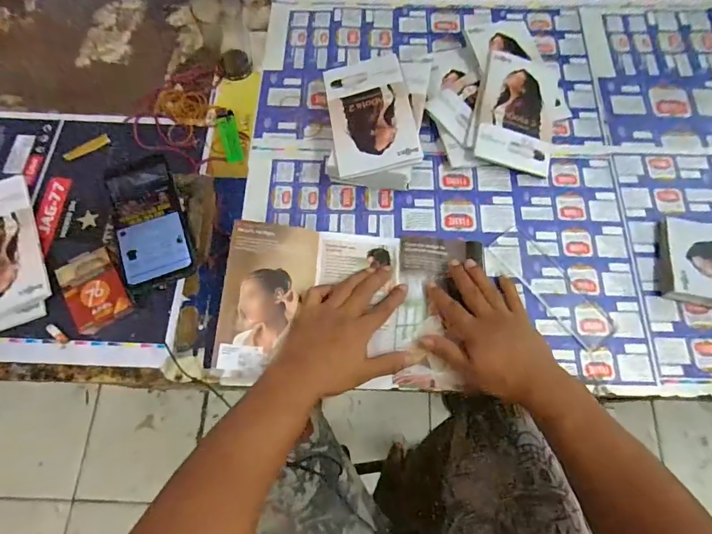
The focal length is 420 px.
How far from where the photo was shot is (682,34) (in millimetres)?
645

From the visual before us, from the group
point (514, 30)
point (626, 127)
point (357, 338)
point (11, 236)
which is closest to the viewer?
point (357, 338)

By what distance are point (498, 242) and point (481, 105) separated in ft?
0.64

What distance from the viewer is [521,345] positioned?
437 millimetres

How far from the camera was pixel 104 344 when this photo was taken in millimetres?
474

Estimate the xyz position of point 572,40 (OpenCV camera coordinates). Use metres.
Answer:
(0.329, -0.344, 0.640)

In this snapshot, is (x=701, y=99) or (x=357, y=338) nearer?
(x=357, y=338)

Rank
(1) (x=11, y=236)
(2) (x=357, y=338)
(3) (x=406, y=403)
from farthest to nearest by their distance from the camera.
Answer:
(3) (x=406, y=403) → (1) (x=11, y=236) → (2) (x=357, y=338)

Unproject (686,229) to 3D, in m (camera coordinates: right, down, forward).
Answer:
(0.405, -0.046, 0.516)

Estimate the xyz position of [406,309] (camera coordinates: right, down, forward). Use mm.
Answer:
(58, 49, 486)

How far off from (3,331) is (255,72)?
45.9 cm

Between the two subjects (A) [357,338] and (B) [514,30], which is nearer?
(A) [357,338]

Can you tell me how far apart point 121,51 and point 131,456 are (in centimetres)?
97.9

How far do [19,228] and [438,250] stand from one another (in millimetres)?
507

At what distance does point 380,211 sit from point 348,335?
173 mm

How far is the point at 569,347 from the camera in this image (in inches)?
18.85

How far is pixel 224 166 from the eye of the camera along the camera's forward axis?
1.827 feet

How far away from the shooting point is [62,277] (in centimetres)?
47.5

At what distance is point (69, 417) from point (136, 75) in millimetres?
961

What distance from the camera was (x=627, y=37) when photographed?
639mm

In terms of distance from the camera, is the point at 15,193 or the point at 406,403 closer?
the point at 15,193

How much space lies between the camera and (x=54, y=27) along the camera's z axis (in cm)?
64.9

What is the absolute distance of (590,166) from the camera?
21.99 inches
